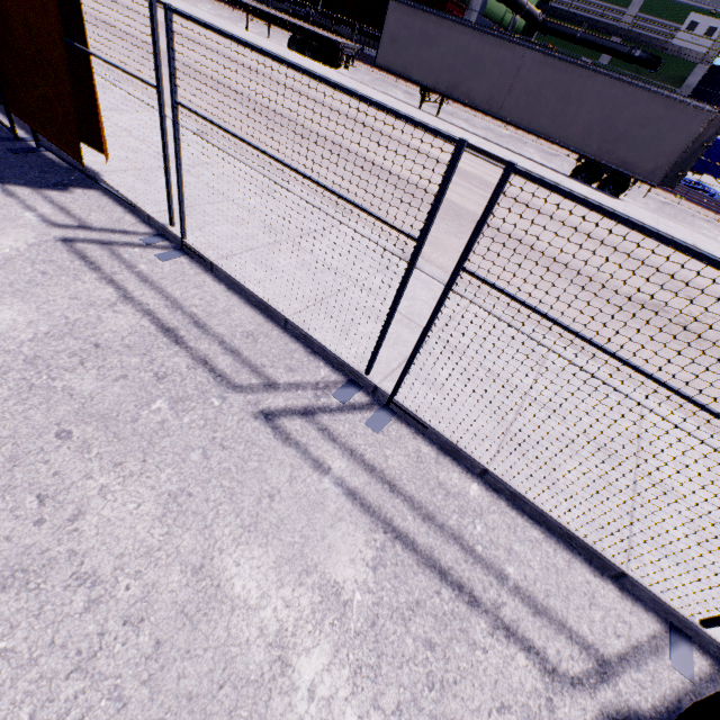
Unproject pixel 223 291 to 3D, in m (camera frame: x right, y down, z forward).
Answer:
(-1.58, -0.79, 4.15)

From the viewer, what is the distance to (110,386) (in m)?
2.94

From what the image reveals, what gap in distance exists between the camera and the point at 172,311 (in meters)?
3.72

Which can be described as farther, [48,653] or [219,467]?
[219,467]

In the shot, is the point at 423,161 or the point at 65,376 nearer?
the point at 65,376

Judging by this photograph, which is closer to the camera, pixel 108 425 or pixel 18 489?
pixel 18 489

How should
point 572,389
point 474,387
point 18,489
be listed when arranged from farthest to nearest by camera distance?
point 572,389 > point 474,387 > point 18,489

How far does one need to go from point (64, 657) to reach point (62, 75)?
5.56 meters

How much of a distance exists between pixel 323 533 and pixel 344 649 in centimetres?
67

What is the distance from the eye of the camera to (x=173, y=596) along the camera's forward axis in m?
2.10

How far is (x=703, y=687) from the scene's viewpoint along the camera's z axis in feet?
8.27

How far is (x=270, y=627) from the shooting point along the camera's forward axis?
212cm

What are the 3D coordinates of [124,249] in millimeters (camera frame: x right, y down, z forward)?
(-2762, -1299, 4219)

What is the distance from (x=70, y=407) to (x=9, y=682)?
163cm

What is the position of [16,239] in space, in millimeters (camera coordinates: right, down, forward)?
(-3681, -1295, 3855)

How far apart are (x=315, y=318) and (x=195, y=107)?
8.70 metres

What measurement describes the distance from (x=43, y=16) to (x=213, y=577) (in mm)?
5755

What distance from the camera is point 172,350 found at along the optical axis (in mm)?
3363

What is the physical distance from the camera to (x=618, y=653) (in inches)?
99.7

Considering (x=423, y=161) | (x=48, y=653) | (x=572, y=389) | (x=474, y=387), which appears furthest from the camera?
(x=423, y=161)

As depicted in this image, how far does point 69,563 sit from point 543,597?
3.15m

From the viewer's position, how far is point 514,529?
3.00m

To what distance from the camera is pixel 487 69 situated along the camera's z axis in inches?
652
